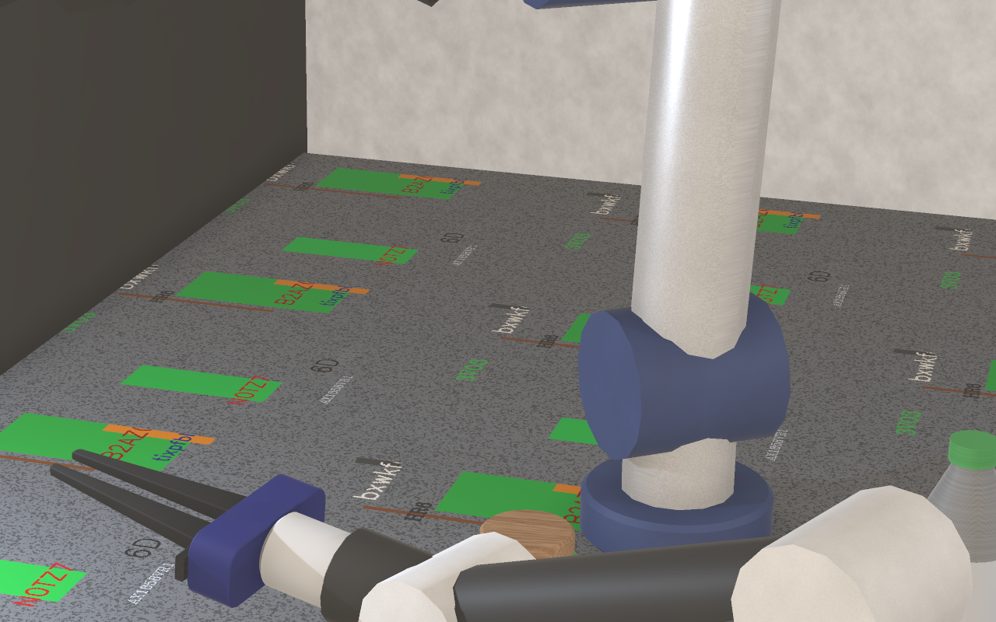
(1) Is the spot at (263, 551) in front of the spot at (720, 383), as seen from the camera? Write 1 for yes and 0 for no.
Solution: 1
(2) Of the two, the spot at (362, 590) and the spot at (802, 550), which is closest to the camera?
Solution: spot at (802, 550)
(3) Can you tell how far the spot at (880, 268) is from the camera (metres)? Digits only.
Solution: 2.15
